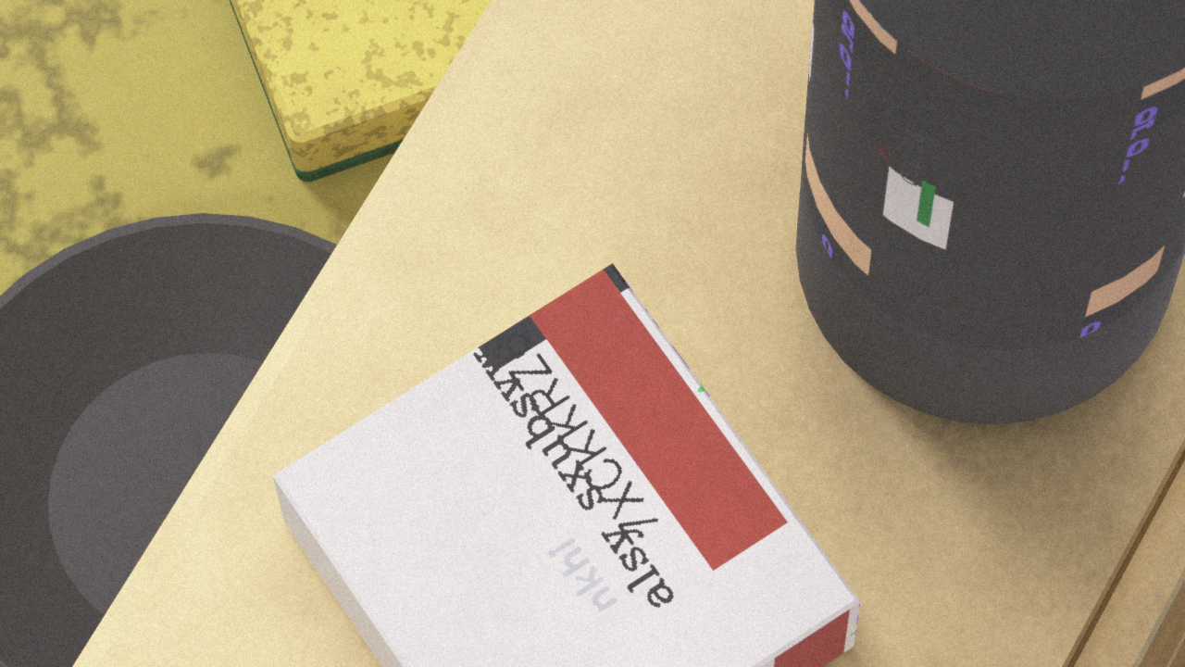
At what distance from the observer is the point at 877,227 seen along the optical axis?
29.32 inches

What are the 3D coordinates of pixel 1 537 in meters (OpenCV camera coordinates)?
(-0.161, 0.056, 1.124)

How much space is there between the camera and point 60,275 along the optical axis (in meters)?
1.14

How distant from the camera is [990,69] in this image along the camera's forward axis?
0.66 m

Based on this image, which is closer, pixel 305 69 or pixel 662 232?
pixel 662 232

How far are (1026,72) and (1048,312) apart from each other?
103 millimetres

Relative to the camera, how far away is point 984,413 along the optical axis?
0.80 m

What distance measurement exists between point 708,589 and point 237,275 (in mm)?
404

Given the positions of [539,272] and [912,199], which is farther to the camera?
[539,272]

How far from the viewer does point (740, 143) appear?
0.83 m

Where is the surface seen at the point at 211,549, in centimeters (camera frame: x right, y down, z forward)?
(-7.4, 4.2, 80.2)

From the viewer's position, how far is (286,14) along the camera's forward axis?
1161 mm

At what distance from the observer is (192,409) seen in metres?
1.15

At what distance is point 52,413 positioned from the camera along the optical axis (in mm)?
1142

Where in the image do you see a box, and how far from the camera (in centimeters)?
(565, 511), 77.3 centimeters

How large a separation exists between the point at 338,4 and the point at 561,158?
0.34 metres

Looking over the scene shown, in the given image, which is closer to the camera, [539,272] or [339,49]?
[539,272]

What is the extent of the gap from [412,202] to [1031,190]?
0.17 meters
